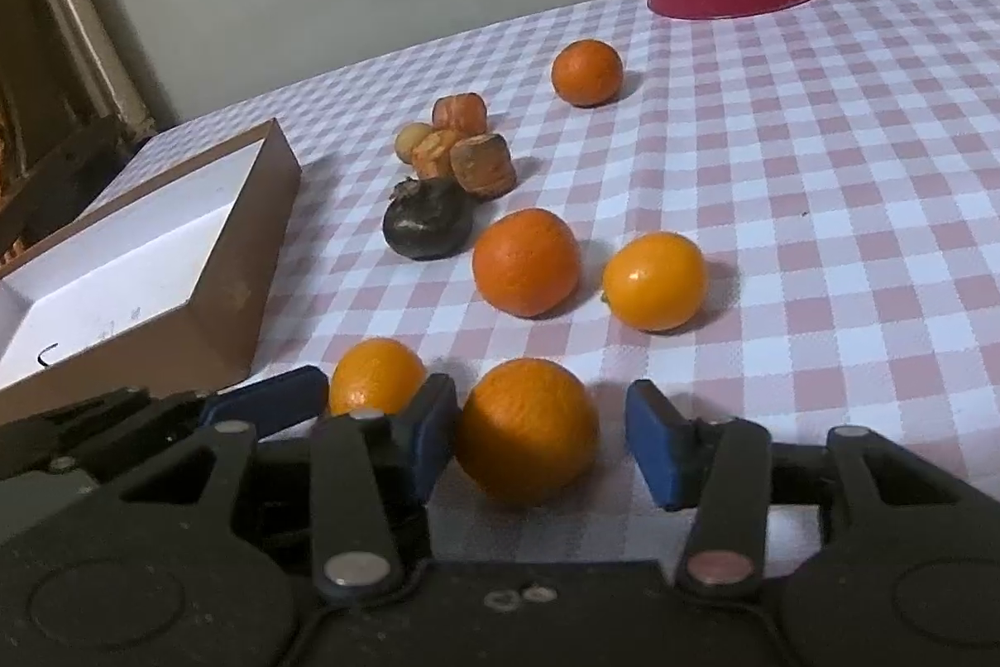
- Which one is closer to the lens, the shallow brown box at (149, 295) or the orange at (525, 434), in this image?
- The orange
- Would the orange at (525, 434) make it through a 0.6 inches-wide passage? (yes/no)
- No
